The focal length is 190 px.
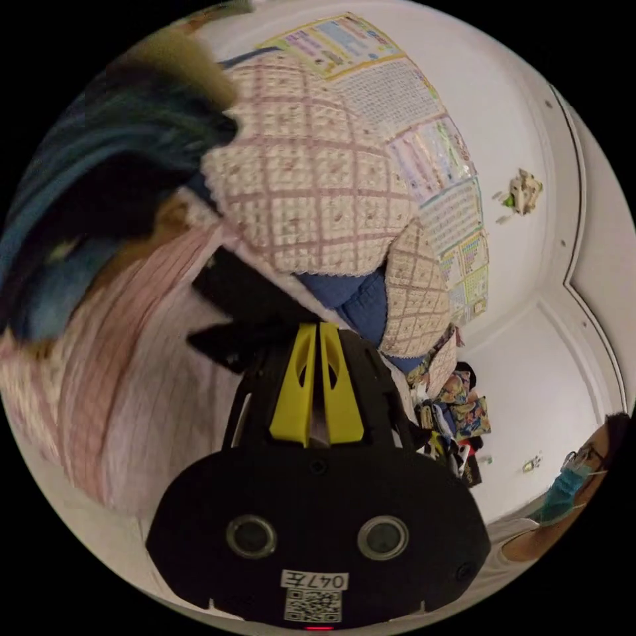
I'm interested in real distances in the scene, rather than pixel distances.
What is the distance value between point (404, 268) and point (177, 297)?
138.5 cm

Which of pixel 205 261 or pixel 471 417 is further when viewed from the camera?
pixel 471 417

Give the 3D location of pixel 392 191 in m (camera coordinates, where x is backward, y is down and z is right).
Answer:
(-0.910, -0.794, 0.433)

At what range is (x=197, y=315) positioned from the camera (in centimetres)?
43.2

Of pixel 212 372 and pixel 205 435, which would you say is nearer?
pixel 205 435

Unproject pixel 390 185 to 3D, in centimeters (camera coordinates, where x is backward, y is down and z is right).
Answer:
(-88.9, -81.7, 41.7)

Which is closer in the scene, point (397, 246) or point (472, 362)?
point (397, 246)

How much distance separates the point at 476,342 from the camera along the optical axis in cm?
336.6

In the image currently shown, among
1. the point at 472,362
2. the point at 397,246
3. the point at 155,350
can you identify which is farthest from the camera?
the point at 472,362

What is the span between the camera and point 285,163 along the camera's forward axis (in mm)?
641

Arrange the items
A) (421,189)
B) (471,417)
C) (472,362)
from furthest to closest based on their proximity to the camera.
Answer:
1. (472,362)
2. (471,417)
3. (421,189)

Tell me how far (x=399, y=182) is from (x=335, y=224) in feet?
1.83

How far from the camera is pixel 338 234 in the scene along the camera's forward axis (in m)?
0.92

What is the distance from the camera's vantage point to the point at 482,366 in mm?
3159

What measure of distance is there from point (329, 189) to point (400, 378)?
2.01m

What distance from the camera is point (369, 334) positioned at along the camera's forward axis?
59.02 inches

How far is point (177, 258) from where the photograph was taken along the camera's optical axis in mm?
438

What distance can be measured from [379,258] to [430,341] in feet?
4.49

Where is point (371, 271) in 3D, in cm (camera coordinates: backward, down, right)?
(-121.5, -35.2, 35.0)

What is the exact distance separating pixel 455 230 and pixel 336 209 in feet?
5.99

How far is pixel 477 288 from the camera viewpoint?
2442 millimetres

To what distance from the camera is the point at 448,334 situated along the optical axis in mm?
2284

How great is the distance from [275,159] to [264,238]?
0.37 metres
